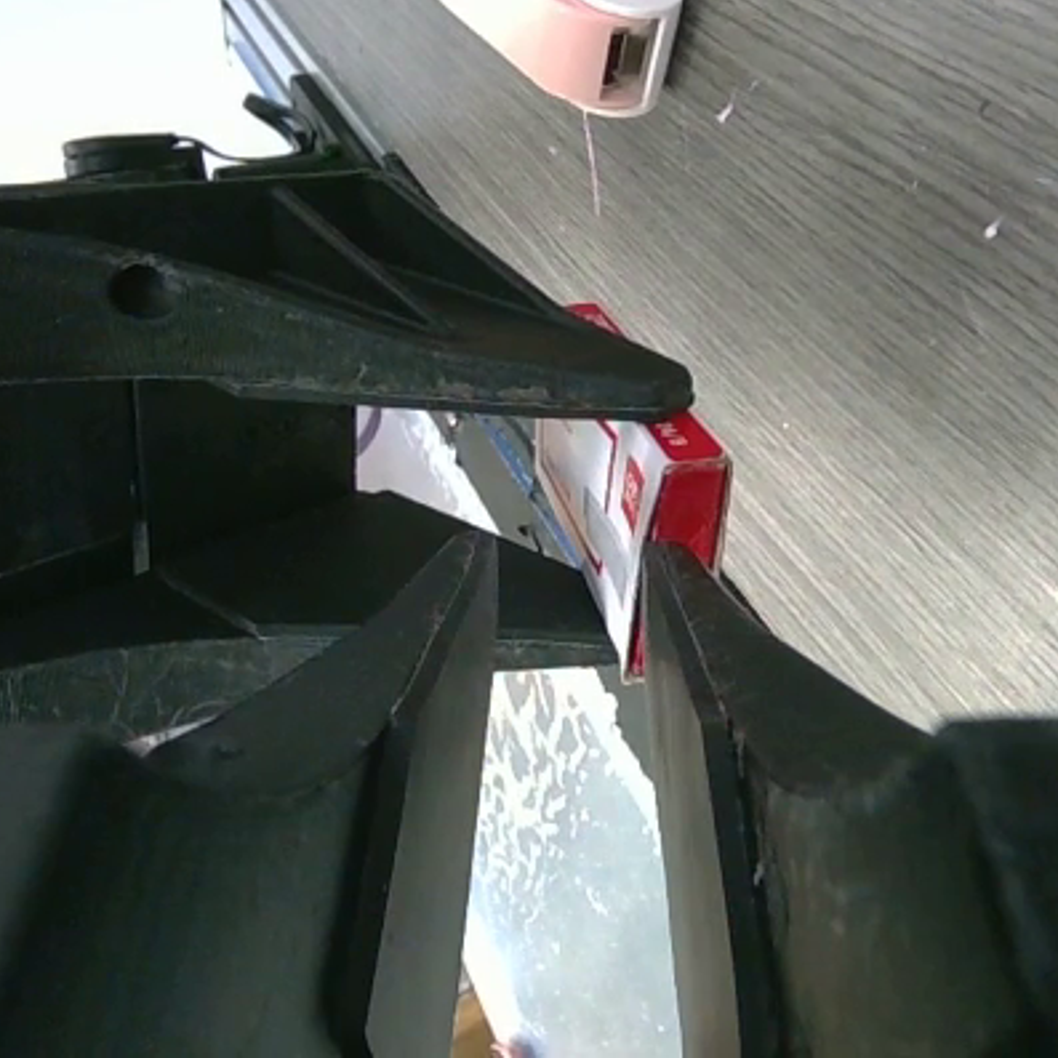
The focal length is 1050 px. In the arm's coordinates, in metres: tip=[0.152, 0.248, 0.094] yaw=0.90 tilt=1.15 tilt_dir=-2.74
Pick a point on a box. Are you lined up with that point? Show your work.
Box: at (630, 486)
Spot straight below the gripper: (997, 440)
Gap right in the image: about -0.009 m
Gap up in the image: about 0.003 m
Image right, in the arm's axes = (cos(yaw), sin(yaw)) = (cos(0.90), sin(0.90)) = (0.622, 0.783)
Image up, in the arm's axes = (-sin(yaw), cos(yaw)) = (-0.783, 0.622)
Move = gap right * image right + gap up * image up = -0.009 * (0.622, 0.783) + 0.003 * (-0.783, 0.622) = (-0.008, -0.005) m
New position = tip + move = (0.152, 0.248) + (-0.008, -0.005) = (0.144, 0.243) m
Length of the move = sqrt((-0.008)^2 + (-0.005)^2) = 0.009 m
Lined up (within 0.02 m)? 0.009 < 0.02, so yes
